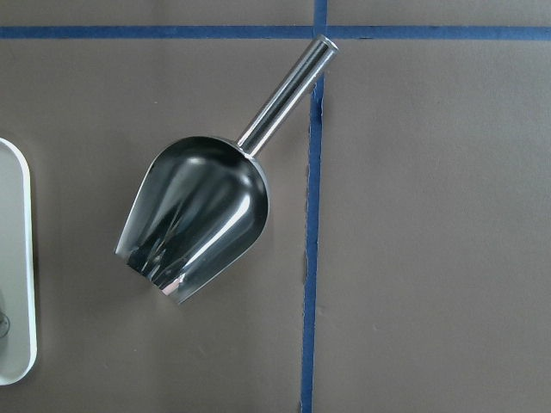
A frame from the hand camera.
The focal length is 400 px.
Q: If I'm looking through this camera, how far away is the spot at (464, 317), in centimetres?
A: 33.5cm
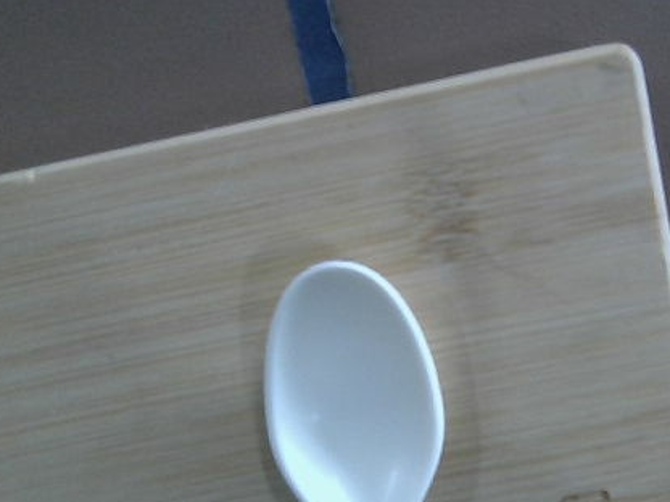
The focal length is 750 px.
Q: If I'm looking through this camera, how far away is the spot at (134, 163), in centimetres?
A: 15.1cm
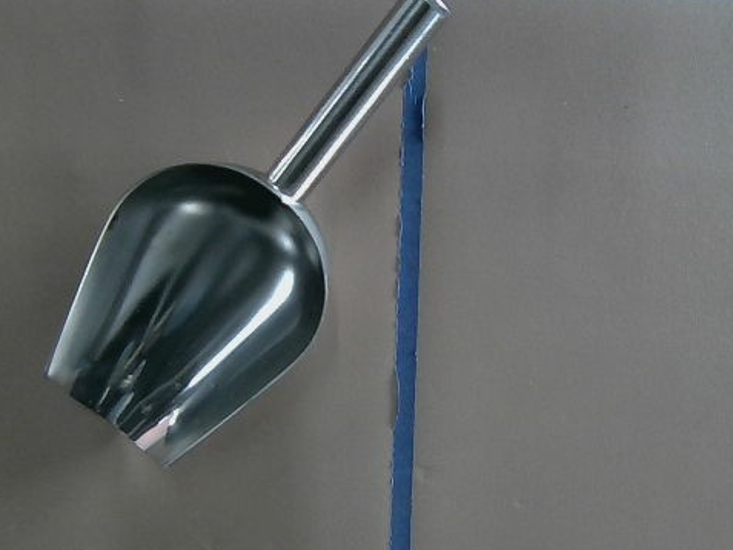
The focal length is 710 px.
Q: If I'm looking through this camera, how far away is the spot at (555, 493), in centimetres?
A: 33.9cm
